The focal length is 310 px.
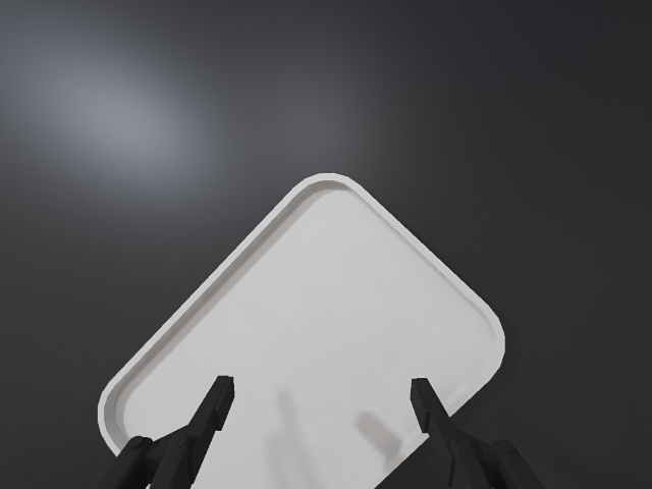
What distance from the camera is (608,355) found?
0.182m

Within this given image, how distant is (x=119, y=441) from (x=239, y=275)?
14.0 centimetres

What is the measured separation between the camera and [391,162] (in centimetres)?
20.4

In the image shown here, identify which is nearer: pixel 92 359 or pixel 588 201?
pixel 588 201

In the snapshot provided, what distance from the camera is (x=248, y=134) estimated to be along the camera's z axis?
0.219 m

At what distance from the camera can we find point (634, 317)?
181 millimetres

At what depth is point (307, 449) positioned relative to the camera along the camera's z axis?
201mm

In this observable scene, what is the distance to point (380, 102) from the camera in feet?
0.679

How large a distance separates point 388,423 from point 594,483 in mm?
119

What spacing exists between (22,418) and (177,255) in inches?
6.81

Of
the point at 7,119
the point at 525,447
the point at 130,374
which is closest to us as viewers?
the point at 525,447

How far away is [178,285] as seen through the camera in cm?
22.1

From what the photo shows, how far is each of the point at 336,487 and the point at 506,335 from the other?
142 millimetres

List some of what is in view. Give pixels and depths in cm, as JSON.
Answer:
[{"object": "tray", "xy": [311, 348], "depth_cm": 20.3}]

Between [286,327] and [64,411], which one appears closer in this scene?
[286,327]

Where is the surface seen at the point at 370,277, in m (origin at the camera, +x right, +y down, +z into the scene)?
(0.028, 0.021, 0.200)

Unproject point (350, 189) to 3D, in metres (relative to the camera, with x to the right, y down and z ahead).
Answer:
(0.016, -0.035, 0.202)

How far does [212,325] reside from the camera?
0.213 meters
